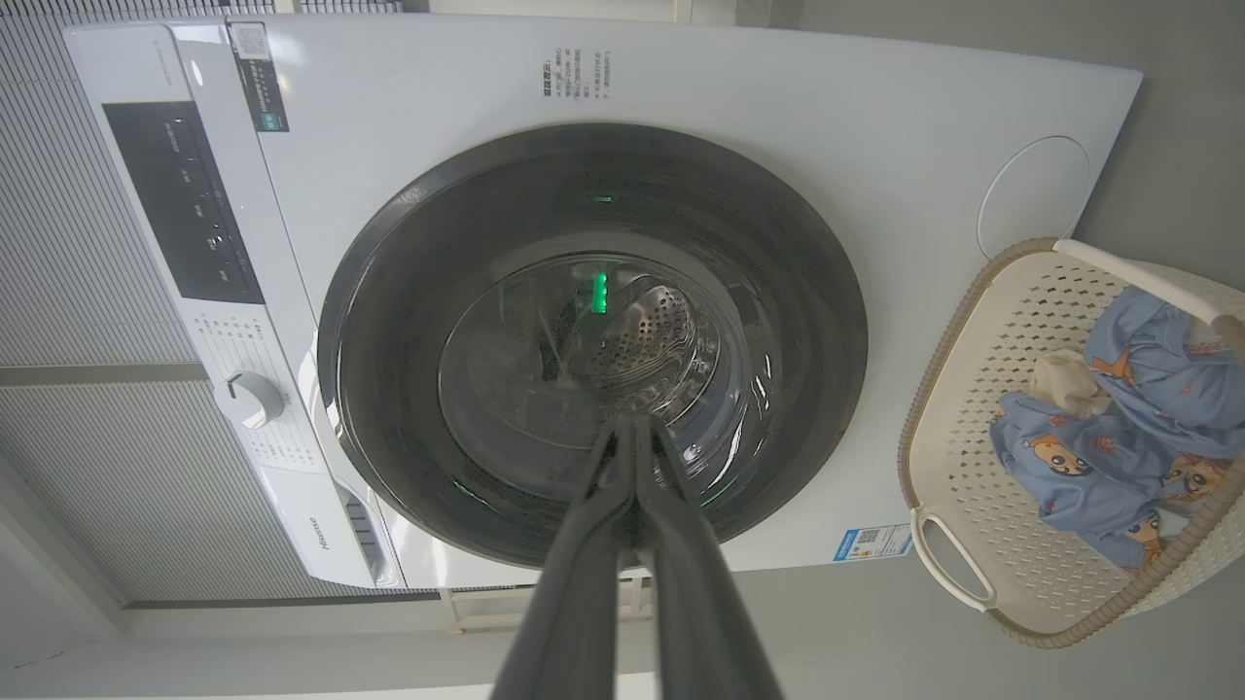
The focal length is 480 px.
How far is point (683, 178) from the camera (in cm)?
33.4
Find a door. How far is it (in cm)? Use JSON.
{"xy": [778, 242], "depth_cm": 36.7}
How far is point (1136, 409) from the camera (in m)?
0.330
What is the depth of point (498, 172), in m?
0.318
